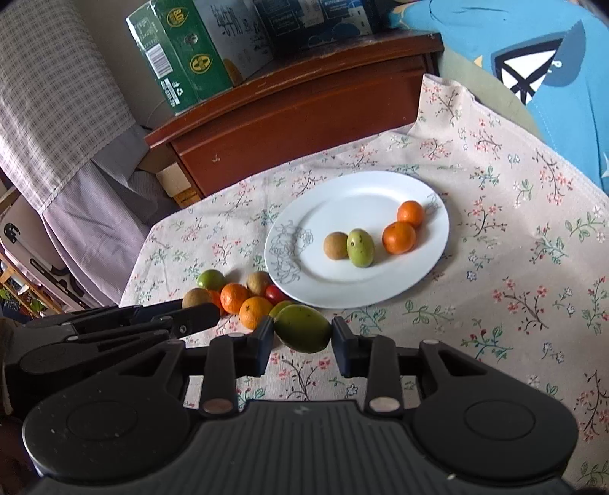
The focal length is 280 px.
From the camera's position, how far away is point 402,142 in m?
0.39

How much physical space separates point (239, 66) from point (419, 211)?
35.3cm

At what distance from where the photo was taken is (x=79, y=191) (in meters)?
0.51

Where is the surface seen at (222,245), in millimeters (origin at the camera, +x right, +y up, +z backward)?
(-112, 15, -397)

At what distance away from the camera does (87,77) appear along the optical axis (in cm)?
43.4

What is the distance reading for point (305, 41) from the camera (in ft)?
1.63

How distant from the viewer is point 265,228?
0.38 metres

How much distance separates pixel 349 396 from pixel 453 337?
3.72 inches

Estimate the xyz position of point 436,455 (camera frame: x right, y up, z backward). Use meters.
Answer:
(0.026, -0.038, -0.039)

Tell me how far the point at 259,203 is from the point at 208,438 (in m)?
0.41

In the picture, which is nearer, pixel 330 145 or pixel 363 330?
pixel 363 330

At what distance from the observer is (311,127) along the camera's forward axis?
1.368ft

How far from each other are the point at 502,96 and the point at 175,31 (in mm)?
427

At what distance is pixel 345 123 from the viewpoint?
41.2 cm

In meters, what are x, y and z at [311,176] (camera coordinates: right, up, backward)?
(0.017, 0.119, -0.413)

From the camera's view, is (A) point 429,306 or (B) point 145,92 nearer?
(A) point 429,306

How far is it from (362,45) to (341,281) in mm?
326

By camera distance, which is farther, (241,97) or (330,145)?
(330,145)

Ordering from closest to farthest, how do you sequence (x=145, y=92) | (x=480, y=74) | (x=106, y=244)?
(x=480, y=74) < (x=106, y=244) < (x=145, y=92)

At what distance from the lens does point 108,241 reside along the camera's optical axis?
59.7 cm

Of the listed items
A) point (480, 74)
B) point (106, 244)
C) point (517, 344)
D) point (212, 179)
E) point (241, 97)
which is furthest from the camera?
point (106, 244)

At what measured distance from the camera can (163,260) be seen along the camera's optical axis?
0.43 m

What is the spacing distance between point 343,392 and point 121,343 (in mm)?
162
